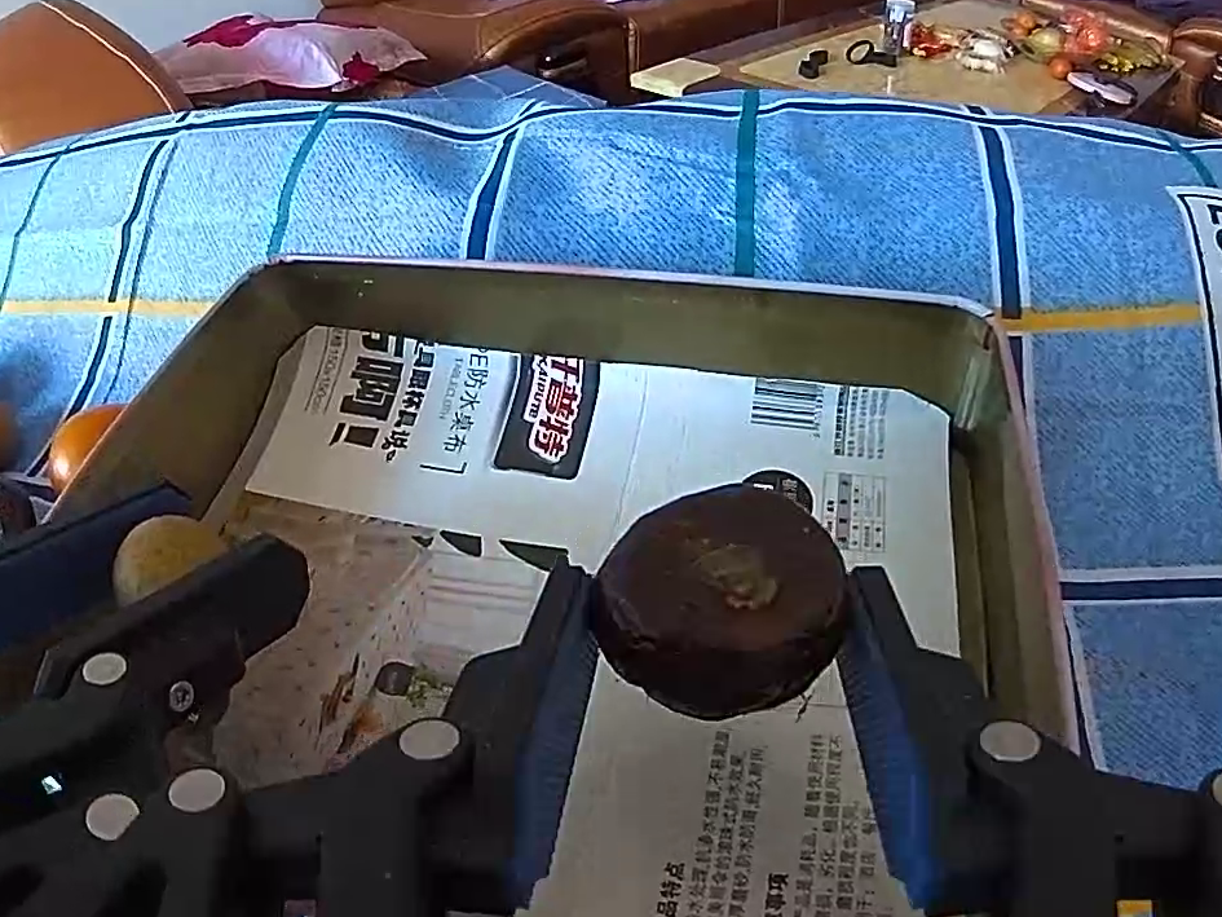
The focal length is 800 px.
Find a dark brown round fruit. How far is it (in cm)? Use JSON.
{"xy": [722, 618], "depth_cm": 10.4}
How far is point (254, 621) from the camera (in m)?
0.113
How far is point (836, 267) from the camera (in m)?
0.222
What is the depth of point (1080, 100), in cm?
137.5
